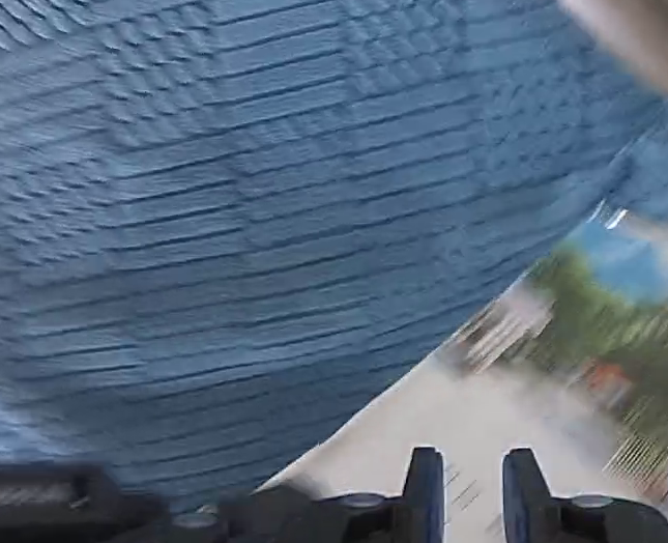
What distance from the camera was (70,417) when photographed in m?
0.401

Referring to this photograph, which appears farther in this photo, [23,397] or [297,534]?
[23,397]

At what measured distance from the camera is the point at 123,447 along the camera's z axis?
408 mm

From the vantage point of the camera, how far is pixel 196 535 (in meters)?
0.089

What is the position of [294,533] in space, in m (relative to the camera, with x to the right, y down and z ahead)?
(-0.005, 0.031, 0.089)

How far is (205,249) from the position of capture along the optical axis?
38.3 cm

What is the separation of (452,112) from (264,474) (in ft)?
0.713

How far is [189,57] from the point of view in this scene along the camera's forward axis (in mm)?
354

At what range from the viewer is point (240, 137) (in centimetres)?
36.6

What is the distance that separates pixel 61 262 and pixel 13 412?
0.092 m

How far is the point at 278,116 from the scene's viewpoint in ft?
1.193

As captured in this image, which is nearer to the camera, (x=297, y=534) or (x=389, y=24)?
(x=297, y=534)

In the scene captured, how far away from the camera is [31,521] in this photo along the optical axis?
0.142 m

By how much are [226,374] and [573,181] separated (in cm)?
20.4

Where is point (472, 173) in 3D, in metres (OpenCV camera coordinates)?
(0.068, -0.049, 0.375)

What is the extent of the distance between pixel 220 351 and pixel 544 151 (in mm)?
193

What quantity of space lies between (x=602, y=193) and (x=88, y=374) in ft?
0.931

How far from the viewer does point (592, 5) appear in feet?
1.598

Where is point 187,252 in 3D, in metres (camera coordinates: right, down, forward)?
(-0.074, -0.010, 0.383)

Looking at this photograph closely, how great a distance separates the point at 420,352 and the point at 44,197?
0.210 m
